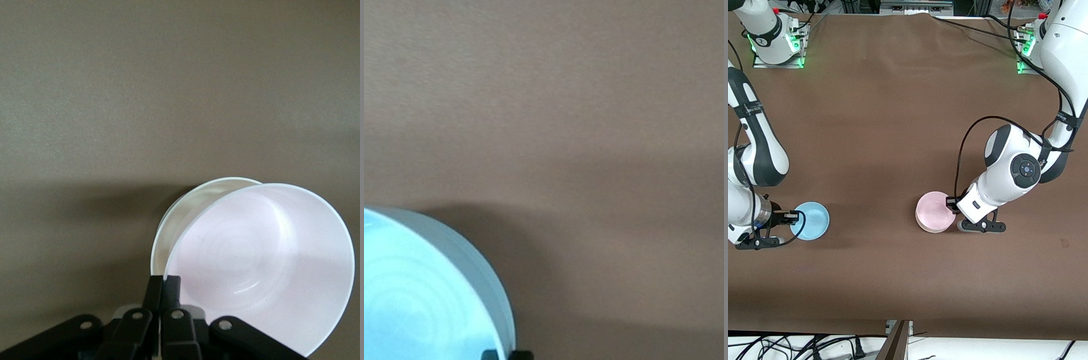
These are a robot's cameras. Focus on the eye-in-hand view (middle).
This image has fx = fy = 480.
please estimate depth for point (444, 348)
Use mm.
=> Around 190 mm.
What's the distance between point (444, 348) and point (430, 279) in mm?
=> Around 29 mm, point to point.
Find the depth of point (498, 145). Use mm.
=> It's 198 mm away.
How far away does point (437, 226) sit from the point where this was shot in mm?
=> Roughly 177 mm.
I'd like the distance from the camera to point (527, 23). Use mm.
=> Approximately 192 mm.
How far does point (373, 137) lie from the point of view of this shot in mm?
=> It's roughly 206 mm from the lens.
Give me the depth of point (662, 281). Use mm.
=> Roughly 193 mm from the viewpoint.
